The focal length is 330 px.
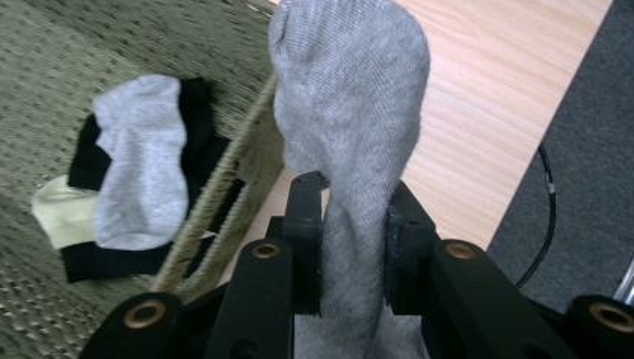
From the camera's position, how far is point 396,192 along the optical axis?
0.094 meters

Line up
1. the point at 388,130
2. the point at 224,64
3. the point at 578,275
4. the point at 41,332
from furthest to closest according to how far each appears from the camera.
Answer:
the point at 578,275 → the point at 224,64 → the point at 41,332 → the point at 388,130

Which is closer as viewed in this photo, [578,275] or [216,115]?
[216,115]

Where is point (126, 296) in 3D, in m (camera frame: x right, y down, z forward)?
(-0.163, 0.100, 0.276)

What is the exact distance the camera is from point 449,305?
0.204 feet

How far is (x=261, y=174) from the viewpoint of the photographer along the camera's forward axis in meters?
0.228

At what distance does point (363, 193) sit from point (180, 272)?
13.6cm

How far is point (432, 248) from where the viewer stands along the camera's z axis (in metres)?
0.076

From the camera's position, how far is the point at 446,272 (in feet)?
0.216

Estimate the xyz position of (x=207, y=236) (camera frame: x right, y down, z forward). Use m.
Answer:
(-0.085, 0.044, 0.253)

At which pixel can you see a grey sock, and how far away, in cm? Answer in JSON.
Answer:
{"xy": [139, 159], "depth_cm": 25.1}

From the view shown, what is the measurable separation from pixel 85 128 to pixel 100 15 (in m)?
0.118

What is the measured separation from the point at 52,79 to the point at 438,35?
1.161 ft

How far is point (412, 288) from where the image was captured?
0.080m

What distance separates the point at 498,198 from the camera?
0.896 feet

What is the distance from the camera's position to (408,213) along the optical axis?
0.082 metres

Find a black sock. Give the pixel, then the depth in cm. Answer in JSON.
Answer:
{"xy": [198, 121], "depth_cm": 26.4}

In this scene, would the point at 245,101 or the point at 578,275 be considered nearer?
the point at 245,101

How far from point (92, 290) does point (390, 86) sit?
0.313 metres

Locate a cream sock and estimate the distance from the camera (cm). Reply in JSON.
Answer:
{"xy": [58, 214], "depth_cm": 25.4}
